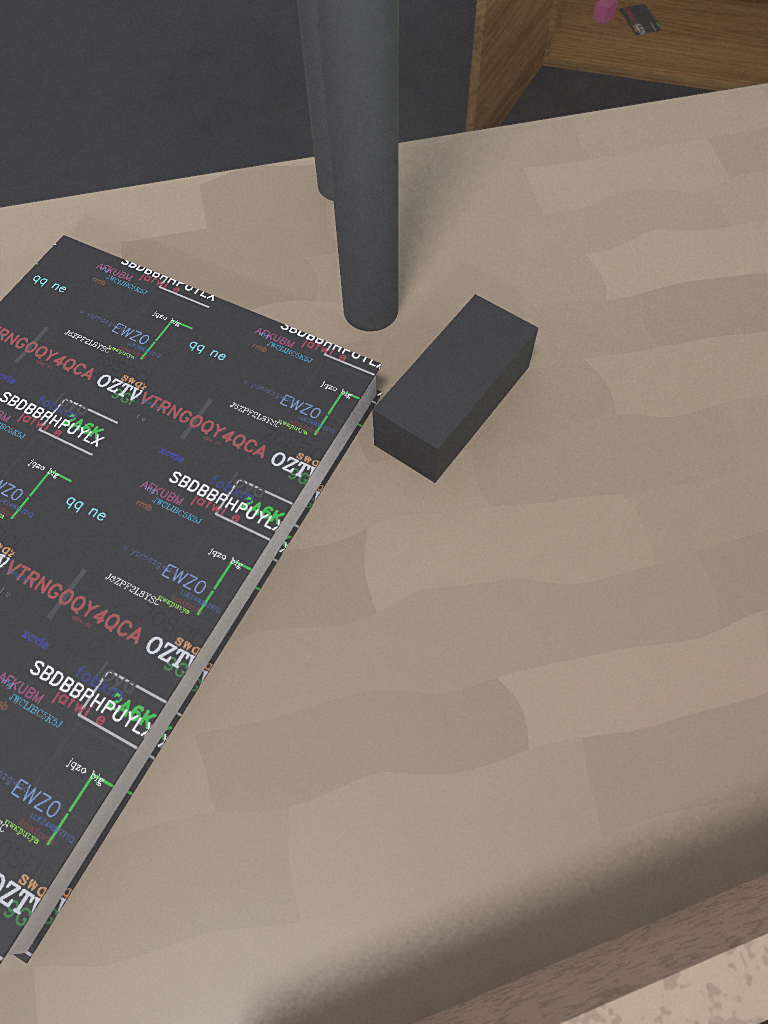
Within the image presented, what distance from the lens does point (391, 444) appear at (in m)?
0.268

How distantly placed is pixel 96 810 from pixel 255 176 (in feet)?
0.876

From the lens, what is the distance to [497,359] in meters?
0.266

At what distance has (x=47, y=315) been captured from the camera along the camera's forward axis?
0.932 feet

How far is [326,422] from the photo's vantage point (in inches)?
10.27

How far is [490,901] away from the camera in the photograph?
0.691ft

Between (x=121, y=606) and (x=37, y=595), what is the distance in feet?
0.087

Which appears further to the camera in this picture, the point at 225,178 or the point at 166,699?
the point at 225,178

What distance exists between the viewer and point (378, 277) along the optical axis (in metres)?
0.276

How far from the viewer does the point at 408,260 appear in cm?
31.8

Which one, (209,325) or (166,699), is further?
(209,325)

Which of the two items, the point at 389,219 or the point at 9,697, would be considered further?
the point at 389,219

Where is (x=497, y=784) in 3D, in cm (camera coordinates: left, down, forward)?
(-3.3, 7.9, 22.4)

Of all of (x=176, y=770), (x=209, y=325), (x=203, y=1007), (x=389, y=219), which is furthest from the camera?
(x=209, y=325)

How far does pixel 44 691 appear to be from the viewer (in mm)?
221

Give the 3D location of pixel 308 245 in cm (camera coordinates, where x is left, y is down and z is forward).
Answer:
(3.2, -11.2, 32.3)

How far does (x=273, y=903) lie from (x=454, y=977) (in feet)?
0.170

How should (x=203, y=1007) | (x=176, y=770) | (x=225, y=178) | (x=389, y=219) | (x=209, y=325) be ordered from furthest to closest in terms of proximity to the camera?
(x=225, y=178) > (x=209, y=325) > (x=389, y=219) > (x=176, y=770) > (x=203, y=1007)

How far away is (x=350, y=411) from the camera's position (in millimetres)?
263

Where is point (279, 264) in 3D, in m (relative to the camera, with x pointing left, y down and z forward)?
(0.043, -0.102, 0.318)

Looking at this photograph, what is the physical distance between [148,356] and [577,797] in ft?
0.667

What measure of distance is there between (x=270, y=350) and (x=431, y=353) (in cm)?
5.8

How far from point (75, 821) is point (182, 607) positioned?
6.4 centimetres
